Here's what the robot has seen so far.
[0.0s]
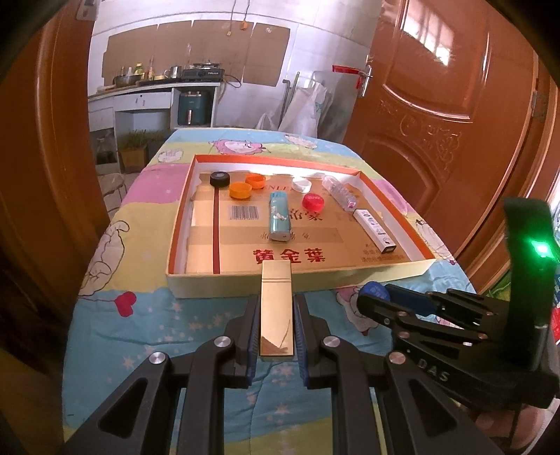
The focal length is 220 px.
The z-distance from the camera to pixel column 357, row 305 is 16.9 cm.
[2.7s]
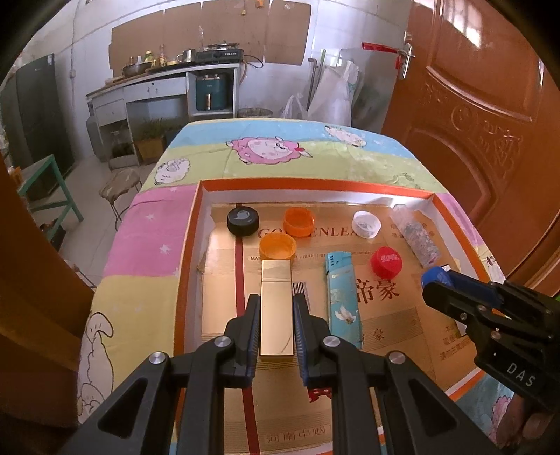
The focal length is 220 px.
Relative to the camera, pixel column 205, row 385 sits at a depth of 5.5 cm.
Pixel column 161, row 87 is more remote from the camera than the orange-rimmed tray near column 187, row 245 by 83.6 cm.
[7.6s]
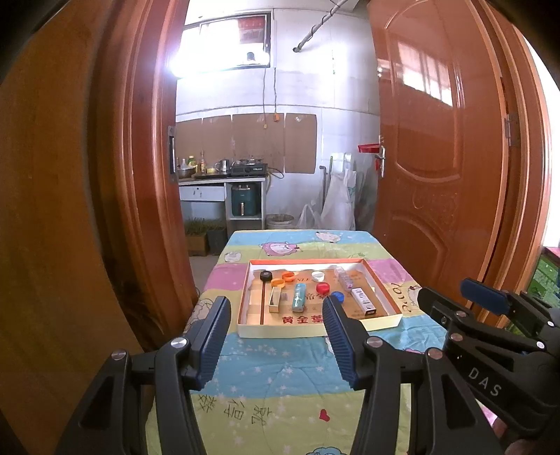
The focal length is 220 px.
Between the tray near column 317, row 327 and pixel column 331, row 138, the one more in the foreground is the tray near column 317, row 327.
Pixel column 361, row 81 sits 176.8 cm from the camera.
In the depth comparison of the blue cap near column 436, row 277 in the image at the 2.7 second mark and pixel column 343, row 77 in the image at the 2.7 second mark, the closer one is the blue cap near column 436, row 277 in the image at the 2.7 second mark.
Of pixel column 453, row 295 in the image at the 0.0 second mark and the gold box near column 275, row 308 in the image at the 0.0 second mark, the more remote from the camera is pixel column 453, row 295 in the image at the 0.0 second mark.
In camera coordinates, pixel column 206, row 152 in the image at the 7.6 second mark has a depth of 209.8 cm.
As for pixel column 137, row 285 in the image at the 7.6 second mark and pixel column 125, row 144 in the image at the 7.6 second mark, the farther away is pixel column 137, row 285 in the image at the 7.6 second mark.
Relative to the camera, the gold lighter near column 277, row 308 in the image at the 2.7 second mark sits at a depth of 11.3 cm.
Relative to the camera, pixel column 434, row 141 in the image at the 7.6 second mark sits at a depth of 60.5 cm.
